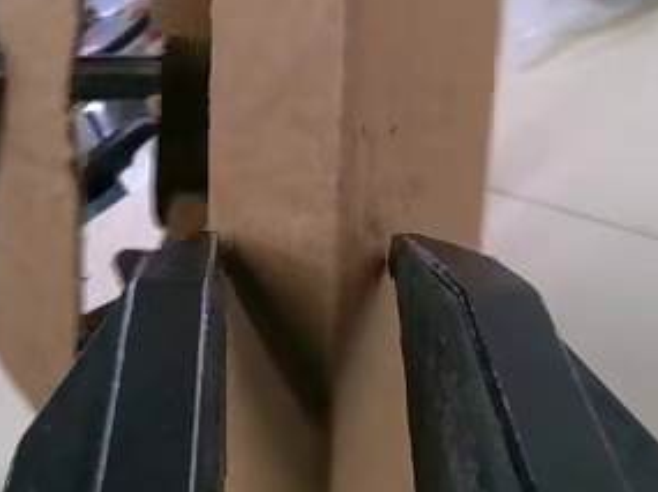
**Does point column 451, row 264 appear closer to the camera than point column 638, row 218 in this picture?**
Yes

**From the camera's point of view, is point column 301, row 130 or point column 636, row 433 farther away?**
Point column 301, row 130

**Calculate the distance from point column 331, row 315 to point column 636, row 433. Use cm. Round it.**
3 centimeters

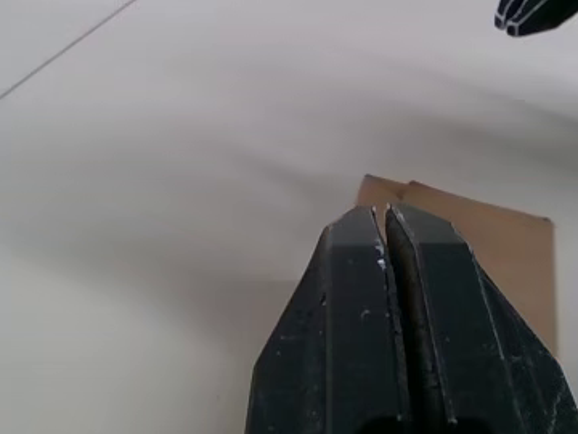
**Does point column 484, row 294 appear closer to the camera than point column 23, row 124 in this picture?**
Yes

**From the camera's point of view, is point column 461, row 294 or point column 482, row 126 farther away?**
Point column 482, row 126

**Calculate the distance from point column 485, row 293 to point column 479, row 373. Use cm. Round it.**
1 centimeter

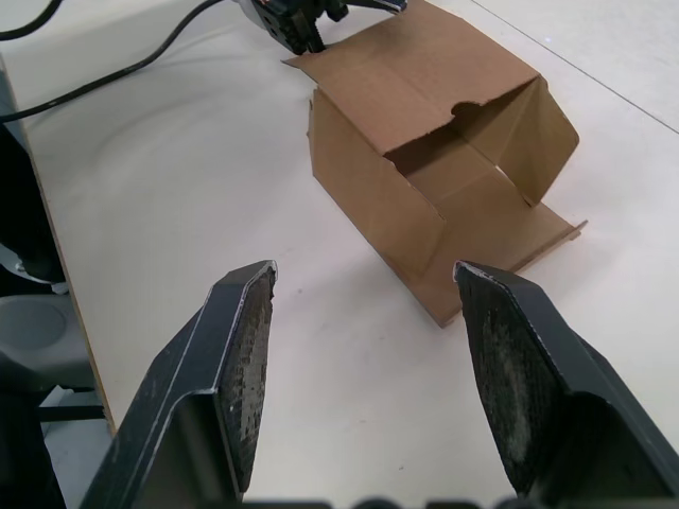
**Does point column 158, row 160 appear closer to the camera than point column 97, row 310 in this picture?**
No

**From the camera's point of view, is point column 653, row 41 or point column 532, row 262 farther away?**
Point column 653, row 41

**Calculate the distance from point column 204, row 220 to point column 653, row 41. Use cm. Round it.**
38 centimeters

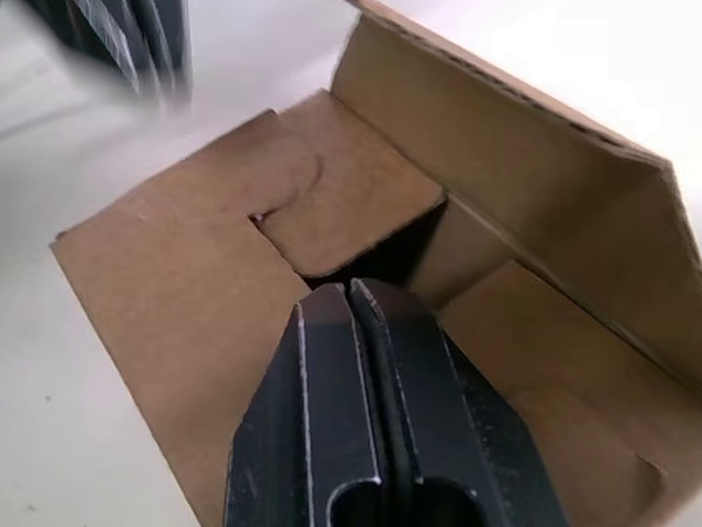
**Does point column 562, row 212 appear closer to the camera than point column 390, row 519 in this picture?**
No

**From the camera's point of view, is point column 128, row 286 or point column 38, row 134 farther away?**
Point column 38, row 134

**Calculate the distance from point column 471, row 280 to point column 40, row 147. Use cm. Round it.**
20 centimeters

